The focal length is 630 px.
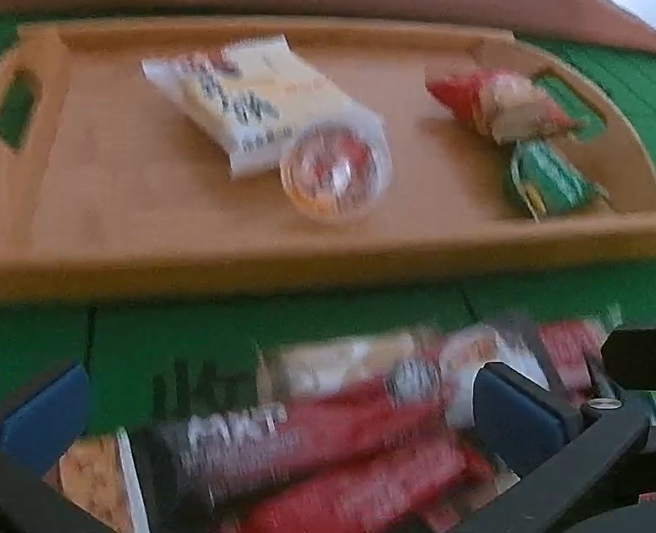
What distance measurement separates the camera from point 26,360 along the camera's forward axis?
21.9 centimetres

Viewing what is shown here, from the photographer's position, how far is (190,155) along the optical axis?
0.318 meters

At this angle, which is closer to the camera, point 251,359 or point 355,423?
point 355,423

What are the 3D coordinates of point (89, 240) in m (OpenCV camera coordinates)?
(-0.103, -0.010, 0.260)

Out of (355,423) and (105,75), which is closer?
(355,423)

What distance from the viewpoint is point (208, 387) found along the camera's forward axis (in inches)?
8.78

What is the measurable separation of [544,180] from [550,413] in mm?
224

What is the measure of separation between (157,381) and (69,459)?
0.049m

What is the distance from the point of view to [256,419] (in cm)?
19.9

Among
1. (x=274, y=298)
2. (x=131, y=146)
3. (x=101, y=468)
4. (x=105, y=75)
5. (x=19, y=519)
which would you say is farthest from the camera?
(x=105, y=75)

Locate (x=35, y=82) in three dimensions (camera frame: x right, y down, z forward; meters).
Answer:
(-0.174, -0.108, 0.338)

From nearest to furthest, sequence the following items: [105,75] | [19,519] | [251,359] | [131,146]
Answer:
[19,519], [251,359], [131,146], [105,75]

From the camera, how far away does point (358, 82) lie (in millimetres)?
404

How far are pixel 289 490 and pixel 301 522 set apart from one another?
0.012 metres

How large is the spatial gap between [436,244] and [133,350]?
12.8 centimetres

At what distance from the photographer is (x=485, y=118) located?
34.2 cm

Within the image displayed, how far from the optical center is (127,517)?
6.77 inches

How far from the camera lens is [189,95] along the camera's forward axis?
12.33 inches

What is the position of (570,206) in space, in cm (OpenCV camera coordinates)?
(12.3, -2.9, 30.3)

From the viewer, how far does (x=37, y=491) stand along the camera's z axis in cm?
7.0

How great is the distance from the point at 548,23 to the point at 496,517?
0.589 metres

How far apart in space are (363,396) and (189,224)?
0.395ft

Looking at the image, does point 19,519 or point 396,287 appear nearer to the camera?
point 19,519
